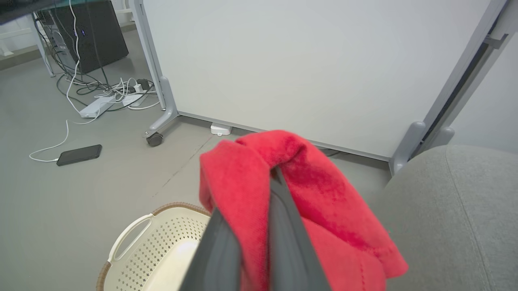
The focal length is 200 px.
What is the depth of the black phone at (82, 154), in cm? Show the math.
Actual span ~ 17.5 cm
Edge pixels: (57, 160), (101, 150)
Span in the image = sqrt((101 - 57)**2 + (160 - 150)**2) = 45 px
Depth = focal length * actual span / span in the image = 200 * 17.5 / 45 = 77.8 cm
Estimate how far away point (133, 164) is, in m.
0.783
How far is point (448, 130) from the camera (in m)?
0.568
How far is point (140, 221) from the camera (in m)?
0.418
